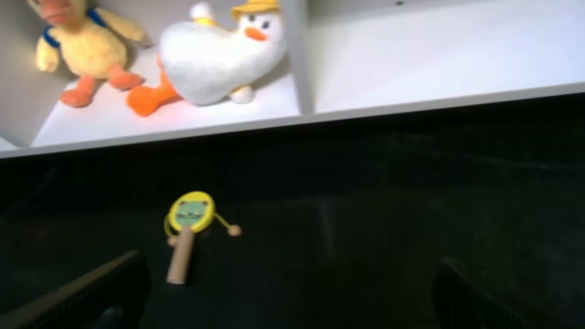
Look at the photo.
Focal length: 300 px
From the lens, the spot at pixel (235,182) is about 0.348 m away.
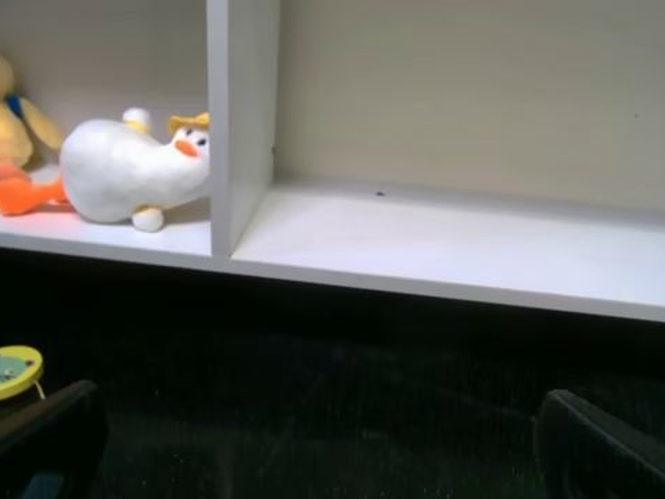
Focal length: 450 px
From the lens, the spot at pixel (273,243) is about 0.337 m away.
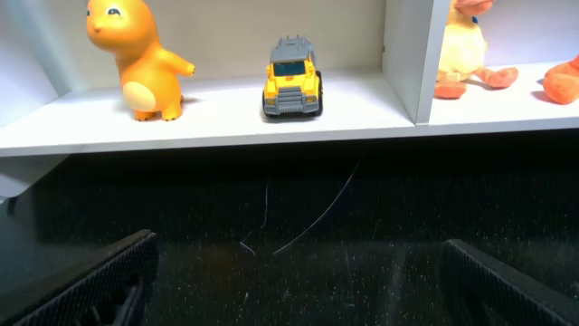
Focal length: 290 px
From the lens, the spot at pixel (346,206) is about 0.333 m away.
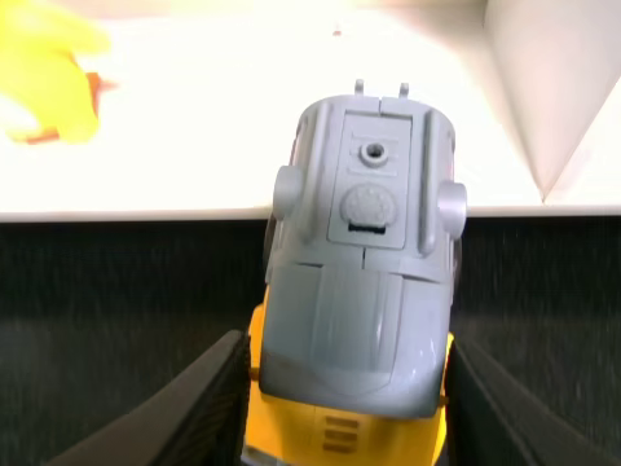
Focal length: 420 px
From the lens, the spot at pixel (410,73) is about 0.288 m away.
